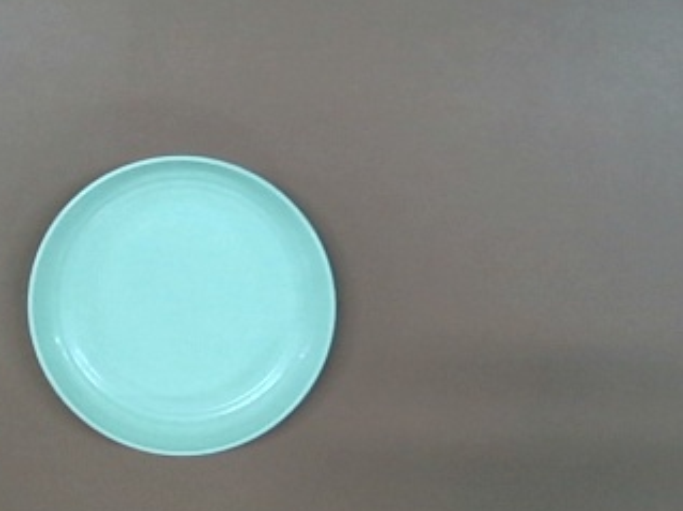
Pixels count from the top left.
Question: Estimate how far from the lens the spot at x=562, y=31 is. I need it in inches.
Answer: About 22.1in from the camera.

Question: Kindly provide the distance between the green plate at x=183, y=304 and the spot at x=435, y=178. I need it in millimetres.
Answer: Straight line: 188mm.

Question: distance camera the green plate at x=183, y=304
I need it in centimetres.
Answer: That's 54.7cm.

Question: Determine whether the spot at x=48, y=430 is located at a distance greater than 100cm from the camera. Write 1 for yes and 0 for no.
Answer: 0

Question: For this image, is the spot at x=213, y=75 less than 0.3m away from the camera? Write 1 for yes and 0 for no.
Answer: 0

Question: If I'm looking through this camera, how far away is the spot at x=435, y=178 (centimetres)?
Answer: Depth: 56.3cm.

